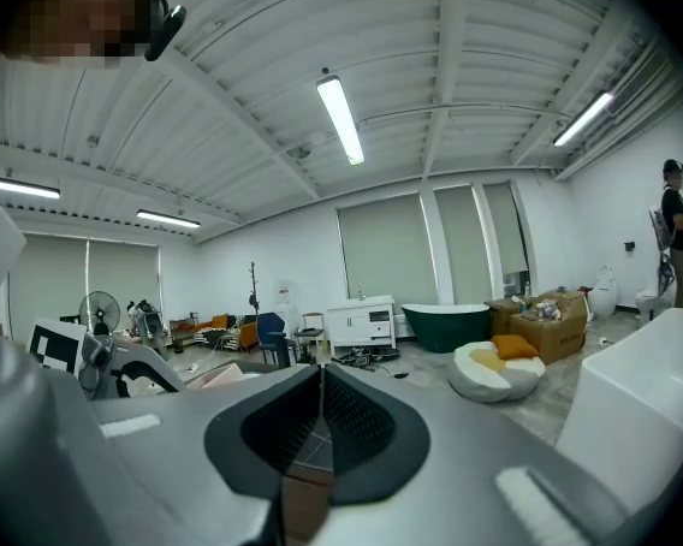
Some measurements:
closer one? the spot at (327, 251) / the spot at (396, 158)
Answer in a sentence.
It looks like the spot at (396, 158) is nearer.
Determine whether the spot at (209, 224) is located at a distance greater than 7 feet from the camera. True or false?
true
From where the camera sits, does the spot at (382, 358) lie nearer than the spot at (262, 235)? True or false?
true
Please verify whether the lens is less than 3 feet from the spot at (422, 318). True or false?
false
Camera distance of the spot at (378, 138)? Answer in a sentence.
It's about 6.7 feet away.
